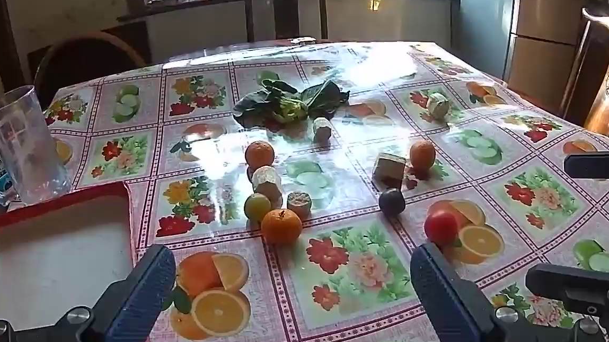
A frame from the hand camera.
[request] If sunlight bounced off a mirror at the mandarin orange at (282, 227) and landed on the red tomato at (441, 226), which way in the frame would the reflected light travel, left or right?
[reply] Right.
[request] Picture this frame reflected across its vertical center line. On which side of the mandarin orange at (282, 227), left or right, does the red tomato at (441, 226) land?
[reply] Left.
